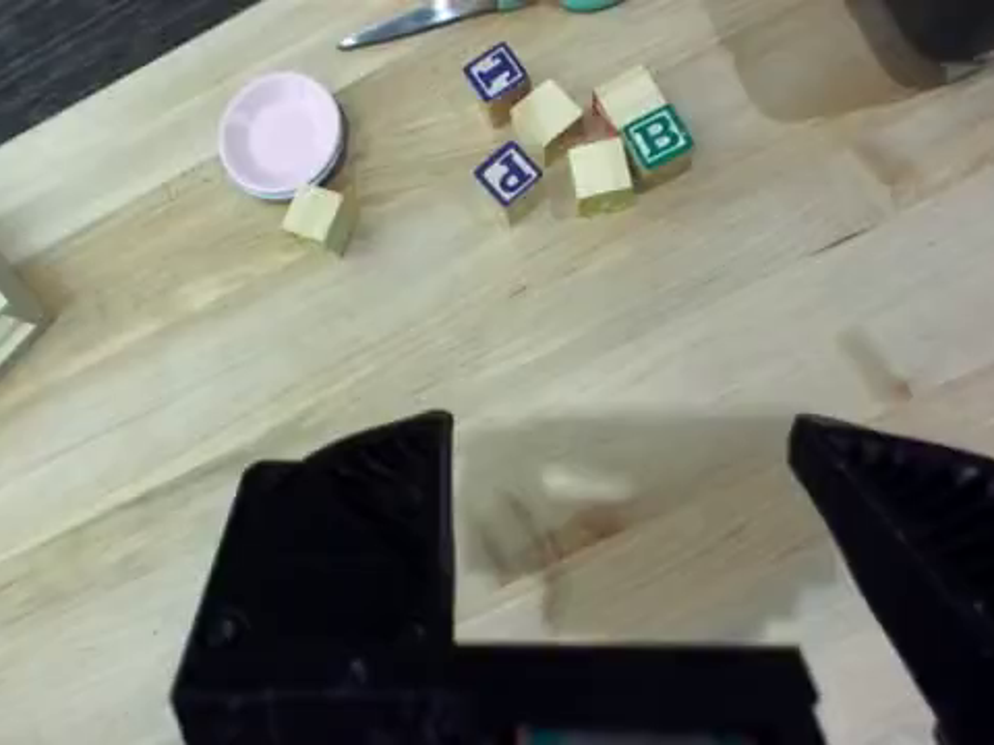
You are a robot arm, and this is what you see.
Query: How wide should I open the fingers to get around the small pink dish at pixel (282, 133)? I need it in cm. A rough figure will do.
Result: Around 8 cm across.
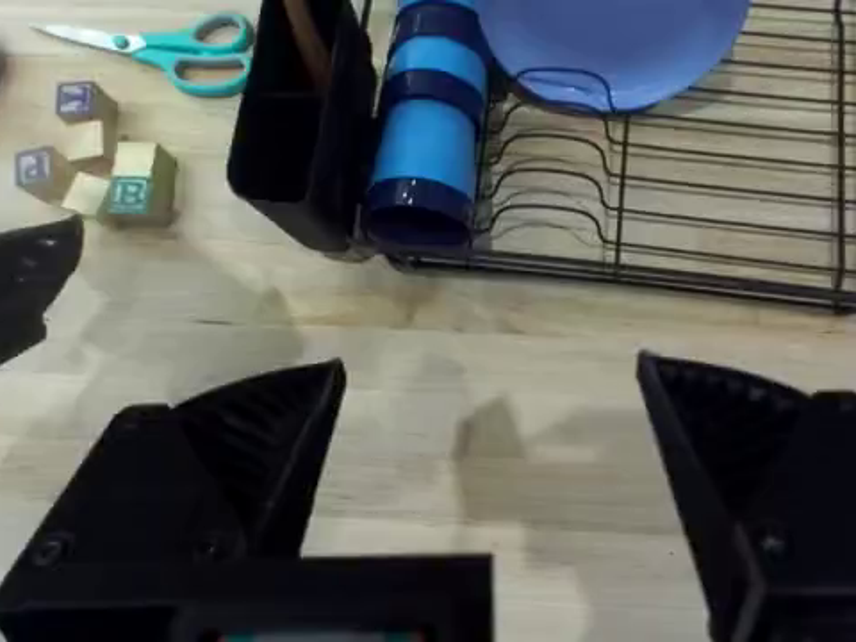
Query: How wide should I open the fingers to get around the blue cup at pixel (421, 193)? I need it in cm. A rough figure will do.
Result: Around 7 cm across.
